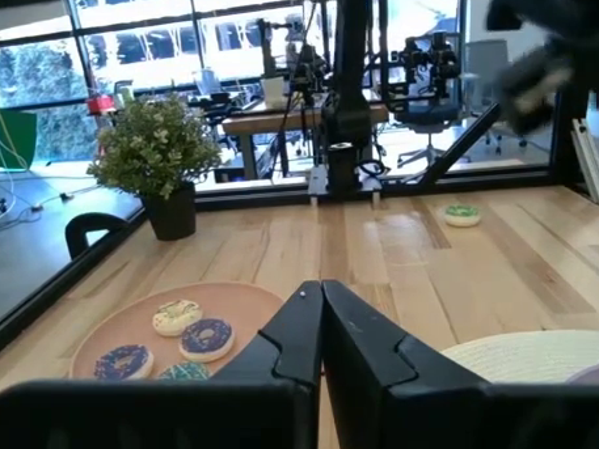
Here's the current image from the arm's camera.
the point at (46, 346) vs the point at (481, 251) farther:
The point at (481, 251)
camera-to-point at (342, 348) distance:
8.1 cm
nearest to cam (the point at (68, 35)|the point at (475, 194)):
The point at (475, 194)
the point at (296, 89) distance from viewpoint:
195.7 cm
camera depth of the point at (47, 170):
394.4 cm
